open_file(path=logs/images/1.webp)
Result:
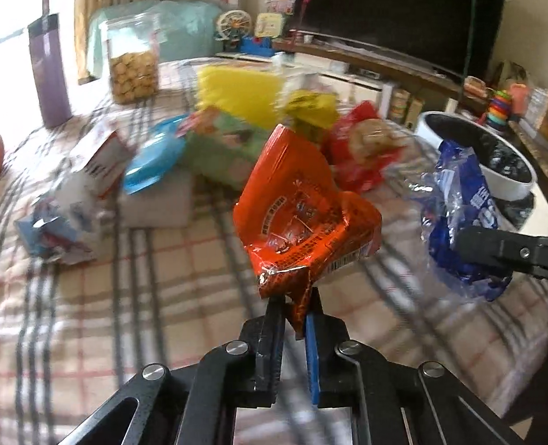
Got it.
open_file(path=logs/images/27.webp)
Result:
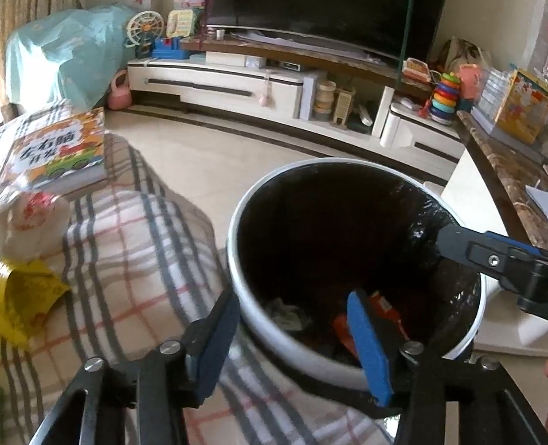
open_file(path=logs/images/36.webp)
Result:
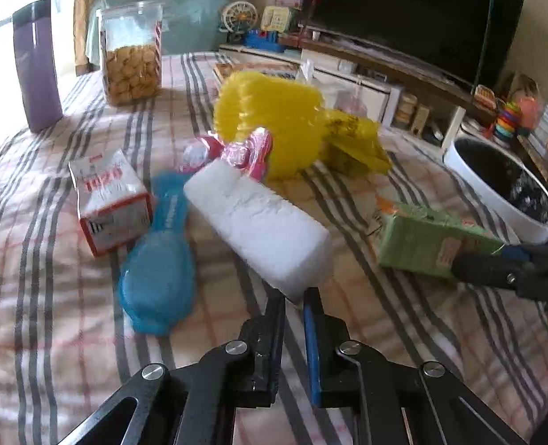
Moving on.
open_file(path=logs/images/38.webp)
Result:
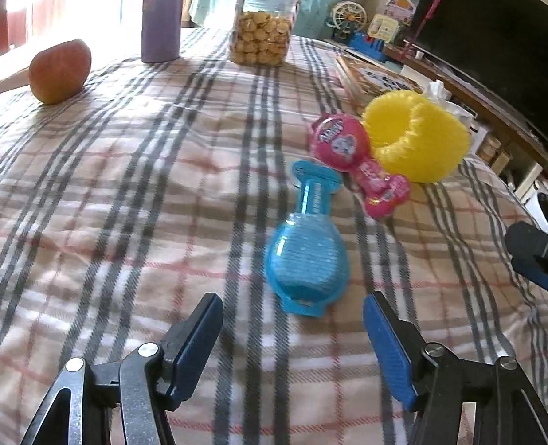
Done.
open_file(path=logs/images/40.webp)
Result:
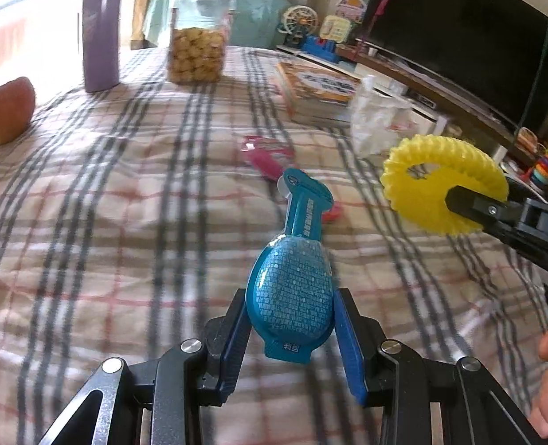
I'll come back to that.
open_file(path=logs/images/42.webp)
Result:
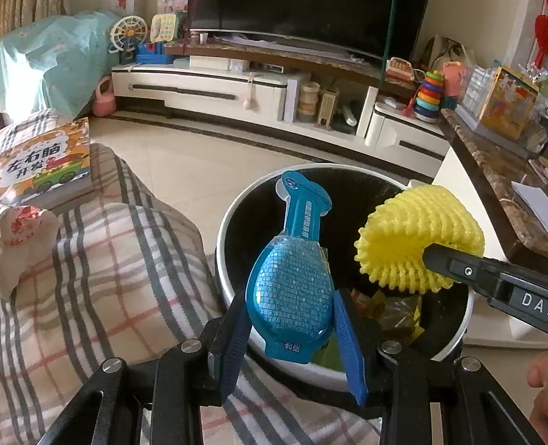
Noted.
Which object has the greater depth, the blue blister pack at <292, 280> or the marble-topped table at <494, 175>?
marble-topped table

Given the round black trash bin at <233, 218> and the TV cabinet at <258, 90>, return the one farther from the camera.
TV cabinet

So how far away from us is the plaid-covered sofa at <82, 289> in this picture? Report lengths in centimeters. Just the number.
15.4

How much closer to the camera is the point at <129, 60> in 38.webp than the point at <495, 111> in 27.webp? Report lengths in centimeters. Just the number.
23.8

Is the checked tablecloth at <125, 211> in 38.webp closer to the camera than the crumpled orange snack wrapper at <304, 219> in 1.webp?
No

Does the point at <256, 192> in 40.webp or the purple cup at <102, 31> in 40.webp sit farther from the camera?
purple cup at <102, 31> in 40.webp

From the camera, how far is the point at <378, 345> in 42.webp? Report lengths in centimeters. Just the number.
7.7

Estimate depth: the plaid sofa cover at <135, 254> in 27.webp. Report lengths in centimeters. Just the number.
17.4

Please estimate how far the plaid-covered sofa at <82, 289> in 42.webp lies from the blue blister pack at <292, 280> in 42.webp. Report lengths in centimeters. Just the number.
15.0

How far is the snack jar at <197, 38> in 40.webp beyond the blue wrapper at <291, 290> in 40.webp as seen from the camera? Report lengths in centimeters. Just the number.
19.5

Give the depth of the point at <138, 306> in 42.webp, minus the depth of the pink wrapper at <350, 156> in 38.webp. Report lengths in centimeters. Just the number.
-4.7

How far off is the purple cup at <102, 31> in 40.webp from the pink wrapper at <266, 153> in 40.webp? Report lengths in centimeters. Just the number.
32.2

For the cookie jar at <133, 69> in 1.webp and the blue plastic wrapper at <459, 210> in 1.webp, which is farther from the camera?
cookie jar

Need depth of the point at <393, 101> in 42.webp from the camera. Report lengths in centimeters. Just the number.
108.4

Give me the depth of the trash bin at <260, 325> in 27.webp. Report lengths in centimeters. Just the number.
14.0

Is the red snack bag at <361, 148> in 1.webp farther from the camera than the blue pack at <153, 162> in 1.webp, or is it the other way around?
red snack bag

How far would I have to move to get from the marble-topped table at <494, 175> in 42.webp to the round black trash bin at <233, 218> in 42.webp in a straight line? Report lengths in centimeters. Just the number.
58.9

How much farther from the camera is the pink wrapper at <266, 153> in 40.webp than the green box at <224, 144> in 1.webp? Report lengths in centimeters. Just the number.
3.7

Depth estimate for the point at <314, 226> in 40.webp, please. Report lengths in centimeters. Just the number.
14.3

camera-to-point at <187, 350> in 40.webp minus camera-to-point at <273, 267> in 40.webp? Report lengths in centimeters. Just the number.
-4.0

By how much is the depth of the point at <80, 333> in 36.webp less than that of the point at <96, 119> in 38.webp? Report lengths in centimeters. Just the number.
8.3

